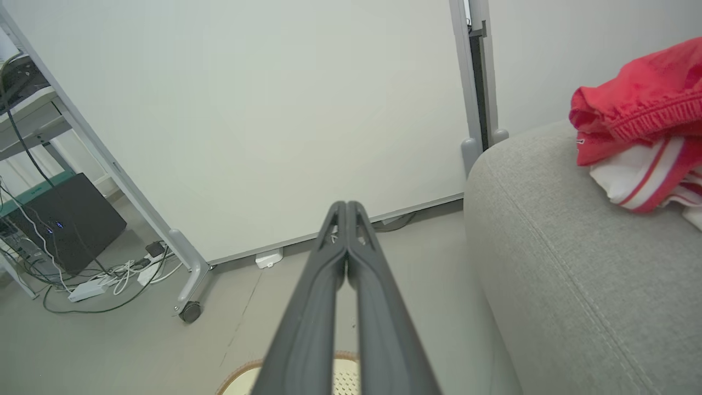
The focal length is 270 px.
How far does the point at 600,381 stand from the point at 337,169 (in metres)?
0.66

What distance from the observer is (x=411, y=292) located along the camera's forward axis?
66.9 cm

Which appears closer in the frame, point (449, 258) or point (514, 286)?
point (514, 286)

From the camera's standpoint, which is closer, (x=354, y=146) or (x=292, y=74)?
(x=292, y=74)

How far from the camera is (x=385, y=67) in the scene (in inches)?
24.46

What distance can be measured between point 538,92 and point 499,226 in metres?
0.50

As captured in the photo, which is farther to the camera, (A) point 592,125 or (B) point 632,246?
(A) point 592,125

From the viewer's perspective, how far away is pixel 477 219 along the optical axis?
41.3 cm

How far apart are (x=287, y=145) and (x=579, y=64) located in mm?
741

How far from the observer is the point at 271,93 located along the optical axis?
65.9cm

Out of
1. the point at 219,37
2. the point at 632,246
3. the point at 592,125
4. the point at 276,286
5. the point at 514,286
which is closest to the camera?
the point at 632,246

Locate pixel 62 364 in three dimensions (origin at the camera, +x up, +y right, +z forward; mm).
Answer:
(-604, -1021, 890)

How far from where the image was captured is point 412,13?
1.850ft

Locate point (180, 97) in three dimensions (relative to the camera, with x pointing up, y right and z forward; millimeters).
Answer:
(248, -422, 670)

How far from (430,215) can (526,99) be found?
42.1 centimetres

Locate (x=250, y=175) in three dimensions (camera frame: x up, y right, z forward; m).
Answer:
(0.060, -0.282, 0.781)

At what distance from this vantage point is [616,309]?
0.612 feet

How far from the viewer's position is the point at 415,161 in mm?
745

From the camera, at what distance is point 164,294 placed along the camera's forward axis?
104.4 centimetres

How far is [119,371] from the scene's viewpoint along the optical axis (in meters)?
0.78

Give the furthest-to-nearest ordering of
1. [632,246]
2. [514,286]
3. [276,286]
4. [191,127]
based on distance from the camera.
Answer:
1. [276,286]
2. [191,127]
3. [514,286]
4. [632,246]

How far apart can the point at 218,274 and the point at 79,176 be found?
147.3 cm

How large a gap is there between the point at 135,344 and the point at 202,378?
0.38 meters
